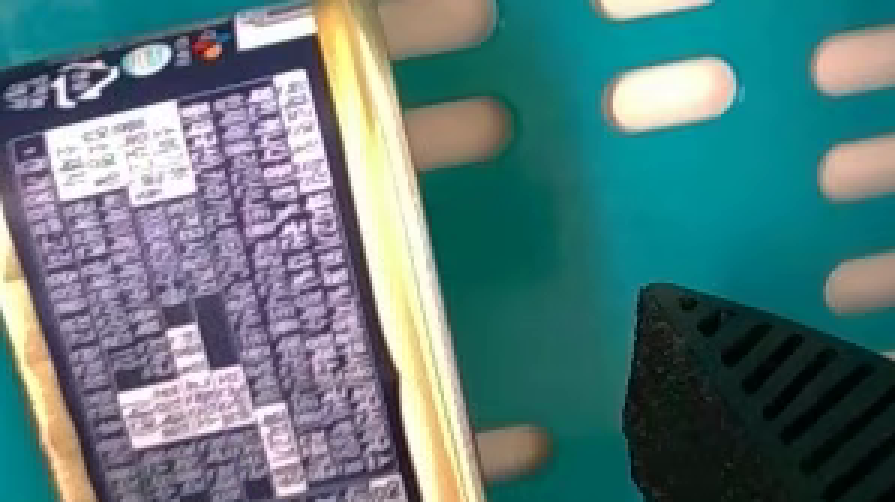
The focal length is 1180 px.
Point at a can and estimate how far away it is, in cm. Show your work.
Location: (193, 202)
Endpoints: (35, 421), (446, 329)
Apparent size = √((446 − 35)² + (421 − 329)²) = 421 px
Actual size ≈ 4.8 cm
Depth = focal length × actual size / apparent size = 1180 × 4.8 / 421 = 13.5 cm
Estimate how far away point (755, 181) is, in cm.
18.9
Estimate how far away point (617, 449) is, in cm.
19.9
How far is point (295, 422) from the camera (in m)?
0.14
